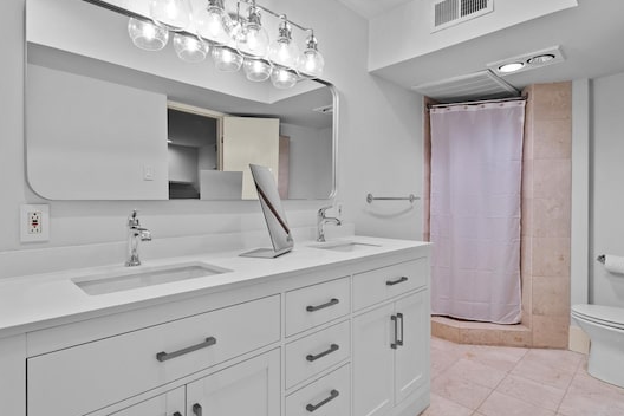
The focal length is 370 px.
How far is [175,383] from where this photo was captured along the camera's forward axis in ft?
3.20

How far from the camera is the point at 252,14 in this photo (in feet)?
5.48

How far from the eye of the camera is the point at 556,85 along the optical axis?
2.87 m

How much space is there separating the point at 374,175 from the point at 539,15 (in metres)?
1.28

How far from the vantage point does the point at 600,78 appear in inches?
109

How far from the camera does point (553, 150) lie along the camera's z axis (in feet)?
9.46

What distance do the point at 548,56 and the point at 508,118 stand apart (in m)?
0.75

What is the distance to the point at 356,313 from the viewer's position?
157 centimetres

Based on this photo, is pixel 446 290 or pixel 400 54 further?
pixel 446 290

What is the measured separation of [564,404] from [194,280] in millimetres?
2208

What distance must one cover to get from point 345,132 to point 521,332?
6.85 feet

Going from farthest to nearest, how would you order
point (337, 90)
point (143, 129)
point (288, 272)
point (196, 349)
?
point (337, 90)
point (143, 129)
point (288, 272)
point (196, 349)

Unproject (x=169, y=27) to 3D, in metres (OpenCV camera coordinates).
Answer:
(-0.60, -0.75, 1.49)

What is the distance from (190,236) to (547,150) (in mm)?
2745

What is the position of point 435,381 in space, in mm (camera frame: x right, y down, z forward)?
(769, 1081, 2368)

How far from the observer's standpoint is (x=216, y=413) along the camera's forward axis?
1.07 metres

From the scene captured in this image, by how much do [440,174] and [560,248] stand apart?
1.05 meters

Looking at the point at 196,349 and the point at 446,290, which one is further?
the point at 446,290

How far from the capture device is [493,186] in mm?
3047

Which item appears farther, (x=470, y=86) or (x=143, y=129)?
(x=470, y=86)

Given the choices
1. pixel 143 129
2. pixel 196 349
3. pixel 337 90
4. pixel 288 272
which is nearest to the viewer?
pixel 196 349

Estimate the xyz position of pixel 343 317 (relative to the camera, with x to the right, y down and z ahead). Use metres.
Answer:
(0.12, 0.44, 1.51)

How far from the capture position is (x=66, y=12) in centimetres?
126
